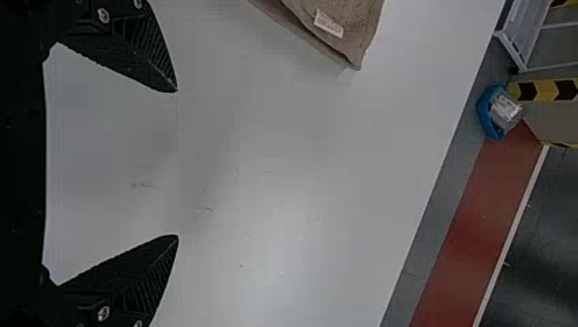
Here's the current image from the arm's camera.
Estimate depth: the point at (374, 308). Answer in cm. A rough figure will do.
36 centimeters
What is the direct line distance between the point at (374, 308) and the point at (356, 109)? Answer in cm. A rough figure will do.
25 centimeters
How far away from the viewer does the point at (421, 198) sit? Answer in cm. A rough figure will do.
37 centimeters
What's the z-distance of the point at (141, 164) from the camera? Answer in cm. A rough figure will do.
21 centimeters
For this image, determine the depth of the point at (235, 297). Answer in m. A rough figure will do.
0.26 meters
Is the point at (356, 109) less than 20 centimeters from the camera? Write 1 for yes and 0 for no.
0
